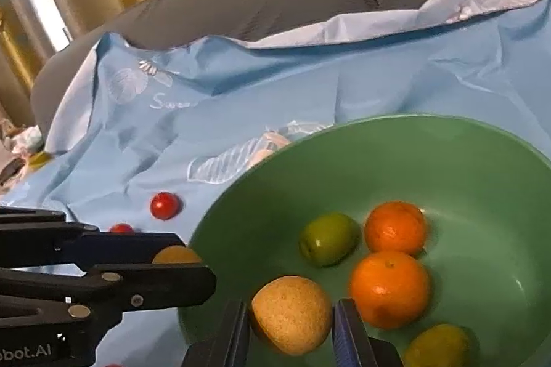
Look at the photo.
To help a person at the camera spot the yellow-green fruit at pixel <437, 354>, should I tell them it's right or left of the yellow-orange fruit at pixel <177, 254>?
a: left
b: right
b
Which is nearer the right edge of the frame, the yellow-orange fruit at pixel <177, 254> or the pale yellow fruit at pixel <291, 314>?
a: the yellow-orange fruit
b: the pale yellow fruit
b
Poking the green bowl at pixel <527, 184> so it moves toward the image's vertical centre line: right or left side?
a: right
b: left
a
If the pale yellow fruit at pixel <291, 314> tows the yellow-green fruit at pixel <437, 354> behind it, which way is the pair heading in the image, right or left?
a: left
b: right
a
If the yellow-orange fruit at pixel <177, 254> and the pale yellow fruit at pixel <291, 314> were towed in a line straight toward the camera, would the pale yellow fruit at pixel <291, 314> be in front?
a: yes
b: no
a
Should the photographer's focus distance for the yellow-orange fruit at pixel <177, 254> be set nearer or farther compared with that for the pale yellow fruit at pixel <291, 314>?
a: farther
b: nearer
a
